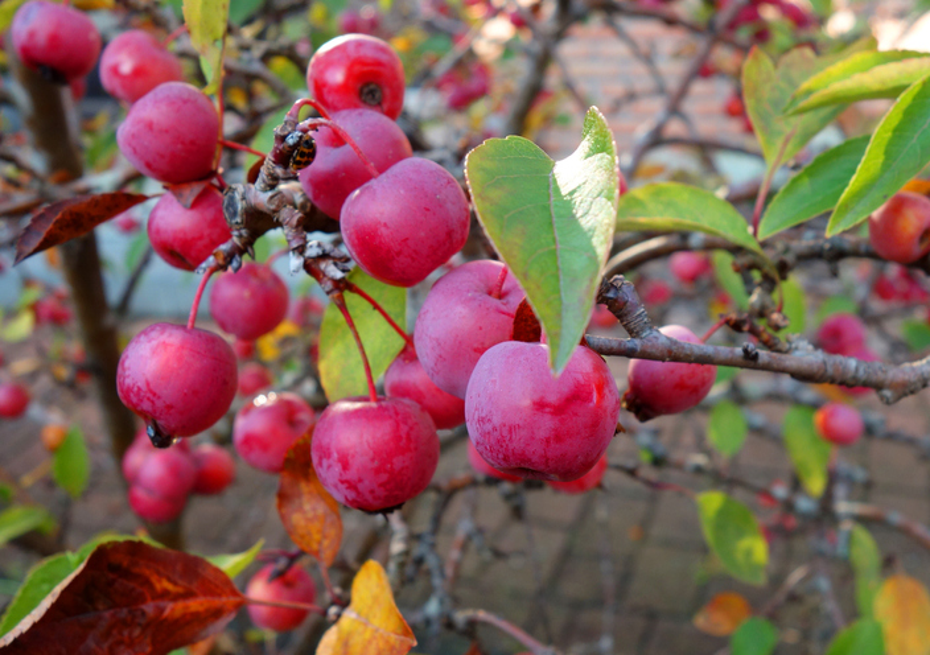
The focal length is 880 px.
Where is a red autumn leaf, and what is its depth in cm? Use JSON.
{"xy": [71, 219], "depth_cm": 20.0}
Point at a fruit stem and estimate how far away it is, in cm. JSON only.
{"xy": [358, 342], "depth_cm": 19.5}
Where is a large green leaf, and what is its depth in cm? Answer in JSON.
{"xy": [550, 223], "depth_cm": 14.8}
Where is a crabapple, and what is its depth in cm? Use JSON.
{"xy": [540, 411], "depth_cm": 16.1}
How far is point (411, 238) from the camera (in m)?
0.18
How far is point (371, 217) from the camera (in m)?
0.18
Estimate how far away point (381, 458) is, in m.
0.19
